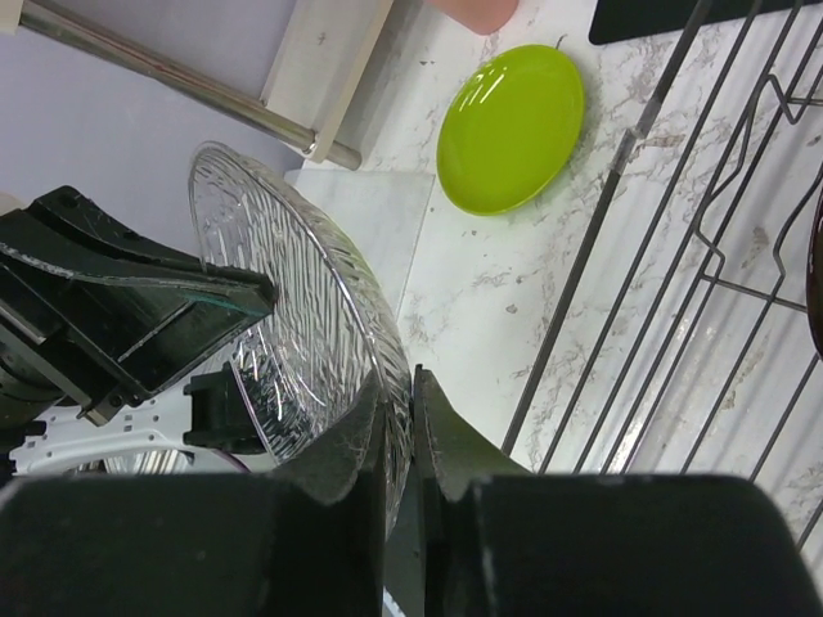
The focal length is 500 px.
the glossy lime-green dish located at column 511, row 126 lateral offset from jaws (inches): right 3.7
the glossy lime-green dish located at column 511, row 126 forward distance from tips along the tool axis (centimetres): 33.1
